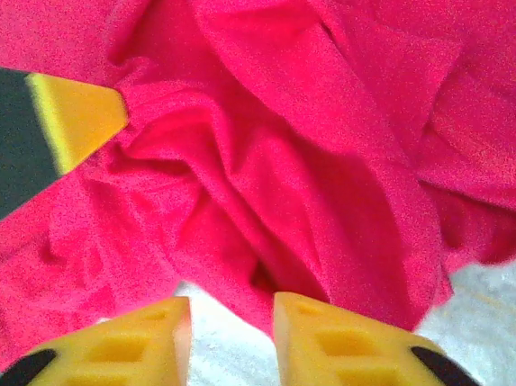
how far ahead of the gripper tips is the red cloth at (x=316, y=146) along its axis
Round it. 3 in
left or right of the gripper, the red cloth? right
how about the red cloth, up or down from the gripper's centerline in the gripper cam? up
